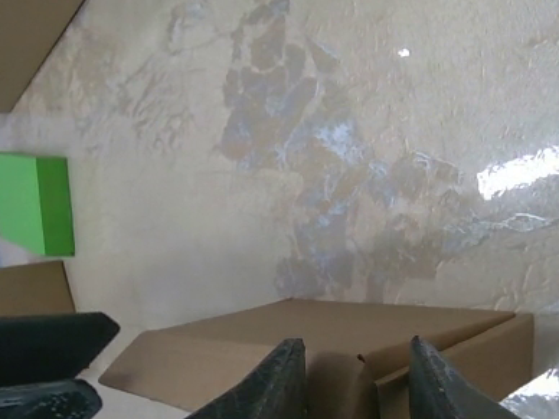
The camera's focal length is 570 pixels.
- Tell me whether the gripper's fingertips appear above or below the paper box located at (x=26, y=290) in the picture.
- below
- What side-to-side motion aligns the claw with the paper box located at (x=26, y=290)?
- left: 11.3 inches
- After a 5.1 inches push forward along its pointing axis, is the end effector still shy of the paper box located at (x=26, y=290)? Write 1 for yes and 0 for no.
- 1
